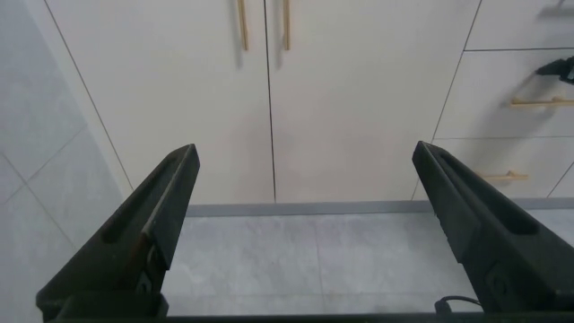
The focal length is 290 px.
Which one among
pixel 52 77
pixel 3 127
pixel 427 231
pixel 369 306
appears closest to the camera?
pixel 3 127

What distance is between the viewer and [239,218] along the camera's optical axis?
38.45 inches

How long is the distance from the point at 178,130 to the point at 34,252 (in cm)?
36.4

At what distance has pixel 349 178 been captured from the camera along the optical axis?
82.2 cm

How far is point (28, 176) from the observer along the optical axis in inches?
20.39

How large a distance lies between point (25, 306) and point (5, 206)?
0.183 metres

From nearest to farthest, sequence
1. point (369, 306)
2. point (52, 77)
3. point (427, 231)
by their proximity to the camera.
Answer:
point (52, 77) → point (369, 306) → point (427, 231)

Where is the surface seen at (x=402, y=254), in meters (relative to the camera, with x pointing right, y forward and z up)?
(0.346, 0.858, -0.262)

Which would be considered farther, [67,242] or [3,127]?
[67,242]

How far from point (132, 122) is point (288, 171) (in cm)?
40.6

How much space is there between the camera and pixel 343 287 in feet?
2.582

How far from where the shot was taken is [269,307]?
747mm

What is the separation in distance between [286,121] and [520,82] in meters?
0.551

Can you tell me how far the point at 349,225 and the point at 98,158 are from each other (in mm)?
741

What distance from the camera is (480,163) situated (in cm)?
81.3

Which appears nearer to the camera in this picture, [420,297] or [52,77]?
[52,77]

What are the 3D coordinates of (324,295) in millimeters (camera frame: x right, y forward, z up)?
(102, 771, -345)

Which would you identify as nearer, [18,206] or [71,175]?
[18,206]

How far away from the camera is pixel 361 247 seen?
88.0 centimetres

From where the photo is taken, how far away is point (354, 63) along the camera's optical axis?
614mm

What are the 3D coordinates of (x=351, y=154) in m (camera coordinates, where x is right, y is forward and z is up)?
(0.173, 0.770, 0.030)

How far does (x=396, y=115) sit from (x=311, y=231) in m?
0.446

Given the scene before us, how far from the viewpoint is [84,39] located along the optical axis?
563 mm
